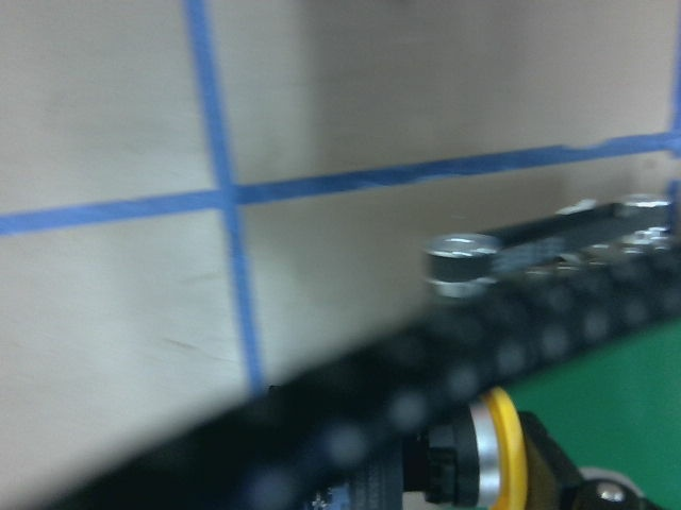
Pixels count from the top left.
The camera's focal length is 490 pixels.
Query: Give the 3D distance separating the spot at <530, 171> and the spot at <209, 443>.
Result: Approximately 214 mm
Query: Can you tell how much farther the camera is from the spot at <411, 90> than from the spot at <209, 443>?
Result: Approximately 123 mm
Query: distance camera the spot at <530, 171>
Result: Approximately 263 mm
Query: Distance of the spot at <69, 169> from the lens?
Result: Approximately 247 mm
Query: What's the distance to the spot at <172, 287> from the camera position?
Result: Approximately 269 mm
Query: Depth of the spot at <575, 117> from the viewer?
Result: Approximately 257 mm
Query: How far apart, point to point, are the spot at <575, 117> and the spot at <69, 169>?
Result: Approximately 260 mm
